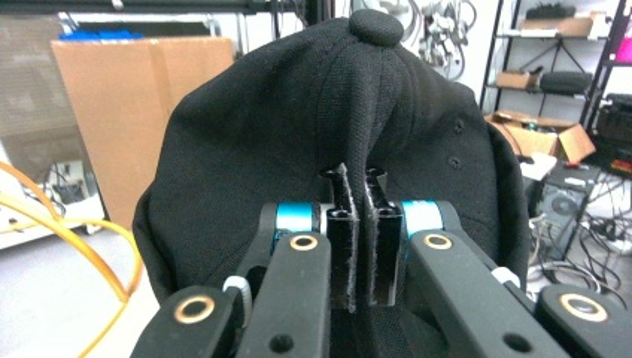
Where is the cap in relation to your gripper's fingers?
Pinched between the fingertips
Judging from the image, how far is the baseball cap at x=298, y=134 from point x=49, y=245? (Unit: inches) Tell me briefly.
About 78.3 inches, straight-line.
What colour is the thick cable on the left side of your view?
The cable is yellow.
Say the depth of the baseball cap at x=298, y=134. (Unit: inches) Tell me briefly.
6.0 inches or so.
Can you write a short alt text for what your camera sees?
A robot gripper holds up a black cap in a cluttered workshop with shelves and cardboard boxes.
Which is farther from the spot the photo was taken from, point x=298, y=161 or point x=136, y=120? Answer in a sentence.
The farther one is point x=136, y=120.
